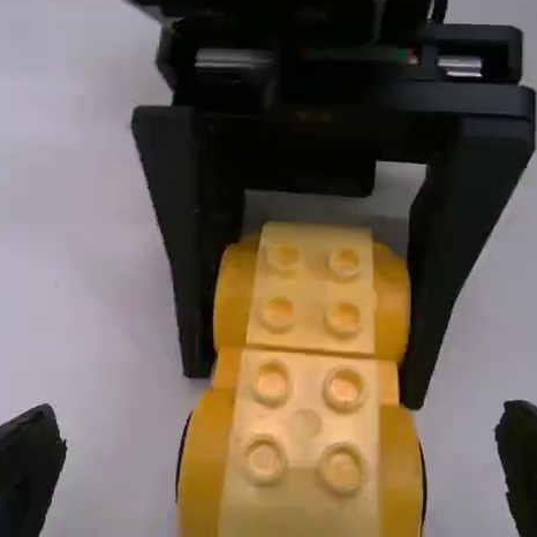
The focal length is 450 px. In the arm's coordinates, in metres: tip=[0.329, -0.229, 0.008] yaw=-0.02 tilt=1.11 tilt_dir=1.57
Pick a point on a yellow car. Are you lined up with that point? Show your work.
Yellow car: pixel (303, 433)
Going straight down, the gripper lands at: (282, 439)
Error right in the image ≈ 0.005 m
Error up in the image ≈ 0.001 m
Image right, in the arm's axes = (cos(yaw), sin(yaw)) = (cos(-0.02), sin(-0.02)) = (1.000, -0.020)
Image up, in the arm's axes = (-sin(yaw), cos(yaw)) = (0.020, 1.000)
Move = error right * image right + error up * image up = 0.005 * (1.000, -0.020) + 0.001 * (0.020, 1.000) = (0.005, 0.001) m
Target = tip + move = (0.329, -0.229) + (0.005, 0.001) = (0.334, -0.228) m
Length of the move = sqrt(0.005^2 + 0.001^2) = 0.005 m
Lined up (within 0.02 m)? 0.005 < 0.02, so yes
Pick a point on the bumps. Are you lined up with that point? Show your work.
Bumps: pixel (345, 390)
Going straight down, the gripper lands at: (282, 439)
Error right in the image ≈ 0.015 m
Error up in the image ≈ 0.011 m
Image right, in the arm's axes = (cos(yaw), sin(yaw)) = (cos(-0.02), sin(-0.02)) = (1.000, -0.020)
Image up, in the arm's axes = (-sin(yaw), cos(yaw)) = (0.020, 1.000)
Move = error right * image right + error up * image up = 0.015 * (1.000, -0.020) + 0.011 * (0.020, 1.000) = (0.015, 0.011) m
Target = tip + move = (0.329, -0.229) + (0.015, 0.011) = (0.344, -0.218) m
Length of the move = sqrt(0.015^2 + 0.011^2) = 0.019 m
Lined up (within 0.02 m)? 0.019 < 0.02, so yes
